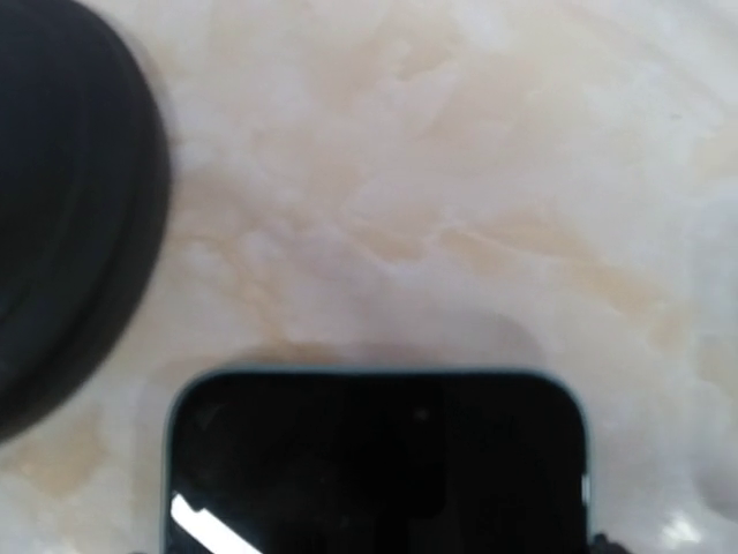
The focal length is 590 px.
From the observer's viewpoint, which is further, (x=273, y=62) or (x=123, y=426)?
(x=273, y=62)

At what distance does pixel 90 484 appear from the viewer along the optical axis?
0.102m

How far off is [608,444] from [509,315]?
1.31 inches

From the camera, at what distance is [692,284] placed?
0.399 ft

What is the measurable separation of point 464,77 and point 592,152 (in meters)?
0.034

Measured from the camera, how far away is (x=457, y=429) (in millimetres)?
90

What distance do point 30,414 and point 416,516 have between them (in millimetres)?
72

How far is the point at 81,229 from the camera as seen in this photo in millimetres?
103

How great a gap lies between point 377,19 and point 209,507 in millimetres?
112

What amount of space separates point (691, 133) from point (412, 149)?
72 millimetres

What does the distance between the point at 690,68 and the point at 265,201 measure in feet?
0.377

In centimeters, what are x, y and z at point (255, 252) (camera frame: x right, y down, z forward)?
(-2.2, -0.5, 11.6)

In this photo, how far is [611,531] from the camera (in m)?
0.106

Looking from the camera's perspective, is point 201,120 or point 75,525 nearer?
point 75,525

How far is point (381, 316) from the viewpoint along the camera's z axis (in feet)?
0.377

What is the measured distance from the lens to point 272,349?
111 millimetres

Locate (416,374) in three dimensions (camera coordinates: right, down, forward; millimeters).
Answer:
(9, 15, 93)

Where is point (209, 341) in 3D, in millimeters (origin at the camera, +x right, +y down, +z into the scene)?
(-30, 12, 111)

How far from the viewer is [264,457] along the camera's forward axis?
91 millimetres

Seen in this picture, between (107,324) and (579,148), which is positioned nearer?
(107,324)

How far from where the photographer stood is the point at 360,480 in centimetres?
9.0
